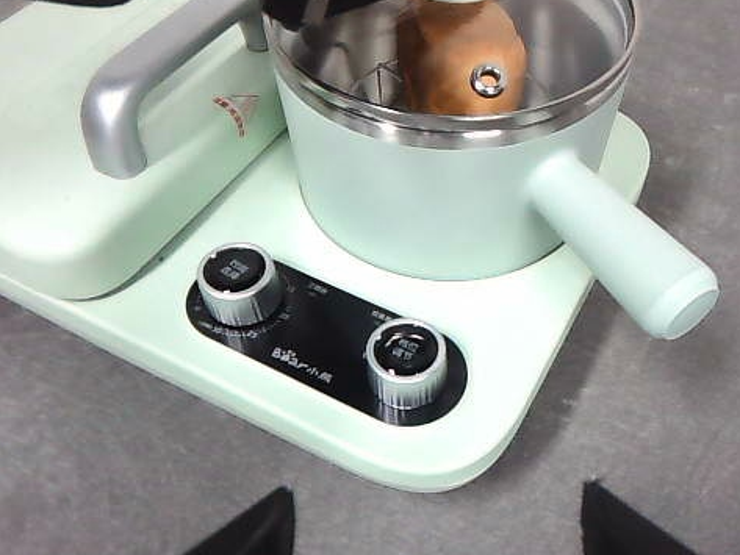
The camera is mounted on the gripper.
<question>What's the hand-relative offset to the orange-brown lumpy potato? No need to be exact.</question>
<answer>right: 1cm; up: 8cm; forward: 22cm</answer>
